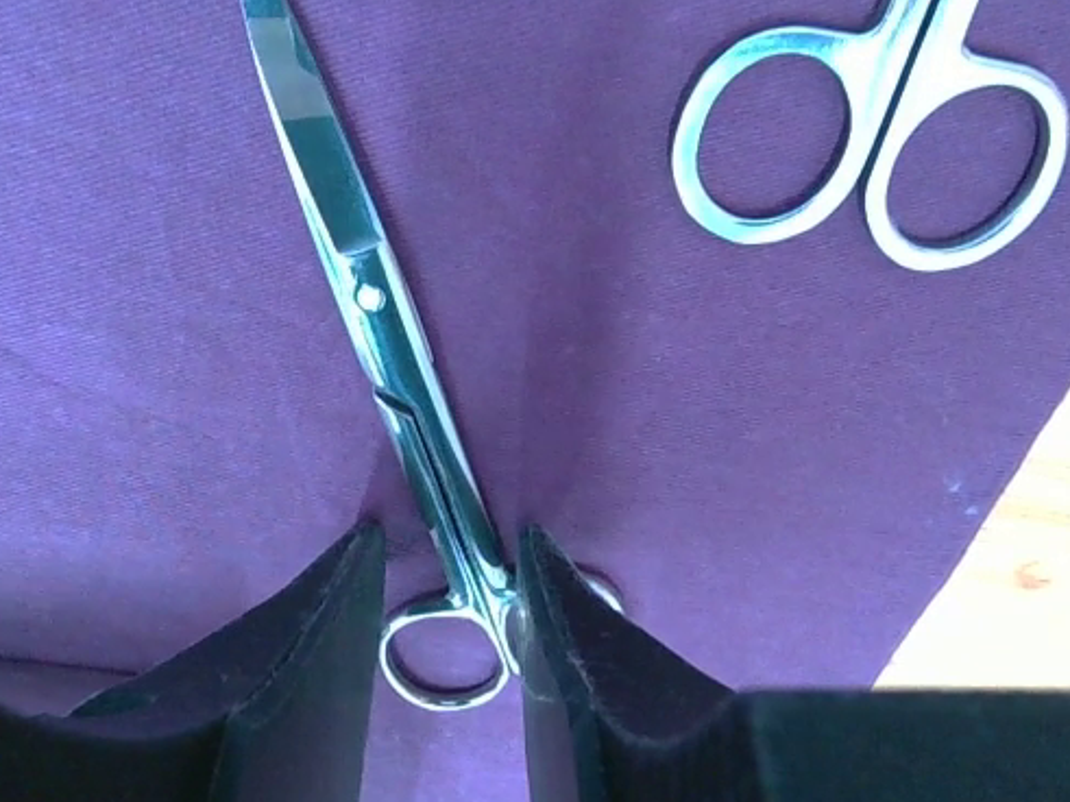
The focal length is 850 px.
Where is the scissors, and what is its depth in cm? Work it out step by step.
Location: (898, 68)
Opposite edges: (673, 167), (1032, 68)
Apparent size = √((1032 − 673)² + (167 − 68)²) = 372 px
True size ≈ 4.7 cm
Depth = focal length × true size ÷ apparent size = 850 × 4.7 ÷ 372 = 10.7 cm
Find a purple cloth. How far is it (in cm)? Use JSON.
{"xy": [86, 423], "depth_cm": 13.4}
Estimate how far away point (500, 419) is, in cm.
13.7
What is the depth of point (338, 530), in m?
0.148
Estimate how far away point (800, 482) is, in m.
0.146
